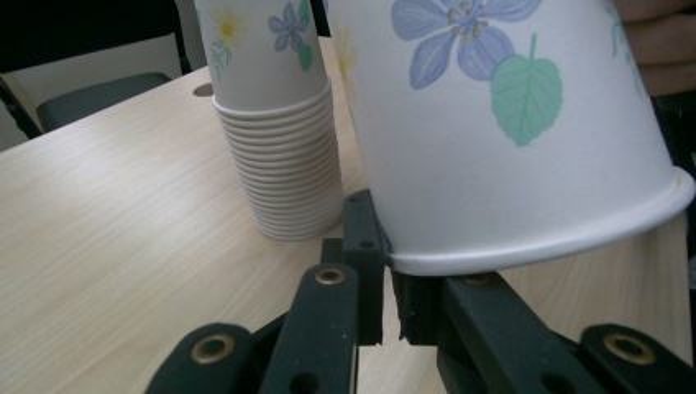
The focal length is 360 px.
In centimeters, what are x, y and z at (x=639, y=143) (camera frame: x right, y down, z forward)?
(5.5, -1.0, 6.6)

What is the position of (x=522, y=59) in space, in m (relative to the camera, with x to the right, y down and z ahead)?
(0.031, -0.025, 0.064)

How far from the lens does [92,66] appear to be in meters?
1.265

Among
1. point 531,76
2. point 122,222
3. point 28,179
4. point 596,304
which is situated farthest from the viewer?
point 28,179

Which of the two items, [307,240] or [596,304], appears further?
[307,240]

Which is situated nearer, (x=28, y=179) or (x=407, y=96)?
(x=407, y=96)

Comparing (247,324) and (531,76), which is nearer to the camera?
(531,76)

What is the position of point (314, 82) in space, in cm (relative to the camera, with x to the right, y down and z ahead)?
(-1.9, -6.4, 20.0)

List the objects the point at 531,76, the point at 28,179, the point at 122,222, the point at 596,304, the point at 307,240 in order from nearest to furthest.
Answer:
the point at 531,76
the point at 596,304
the point at 307,240
the point at 122,222
the point at 28,179

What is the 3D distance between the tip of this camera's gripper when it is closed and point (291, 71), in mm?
112

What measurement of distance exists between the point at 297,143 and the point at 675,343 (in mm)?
228

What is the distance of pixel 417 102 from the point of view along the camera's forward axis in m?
0.070

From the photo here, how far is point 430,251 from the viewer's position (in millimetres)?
75

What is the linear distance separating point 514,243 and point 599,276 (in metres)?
0.199

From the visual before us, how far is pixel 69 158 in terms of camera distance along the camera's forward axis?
373 millimetres

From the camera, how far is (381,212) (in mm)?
87

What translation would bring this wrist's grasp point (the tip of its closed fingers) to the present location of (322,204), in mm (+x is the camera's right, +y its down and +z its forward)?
(-27, -3, 135)

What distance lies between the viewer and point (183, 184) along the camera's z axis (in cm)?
32.2

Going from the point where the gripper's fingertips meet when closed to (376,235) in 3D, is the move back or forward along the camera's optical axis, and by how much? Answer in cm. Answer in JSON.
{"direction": "back", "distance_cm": 3.1}

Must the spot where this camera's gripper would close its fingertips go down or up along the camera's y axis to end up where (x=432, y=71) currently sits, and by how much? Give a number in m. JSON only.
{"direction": "up", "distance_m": 0.031}

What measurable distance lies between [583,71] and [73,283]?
0.304 metres

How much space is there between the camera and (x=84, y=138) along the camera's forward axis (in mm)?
405

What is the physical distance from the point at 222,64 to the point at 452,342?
0.173 m

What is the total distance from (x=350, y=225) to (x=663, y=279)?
0.232 metres

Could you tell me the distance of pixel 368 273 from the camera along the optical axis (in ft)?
0.251

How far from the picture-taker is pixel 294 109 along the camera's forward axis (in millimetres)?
198

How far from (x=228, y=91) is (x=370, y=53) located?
0.459 ft
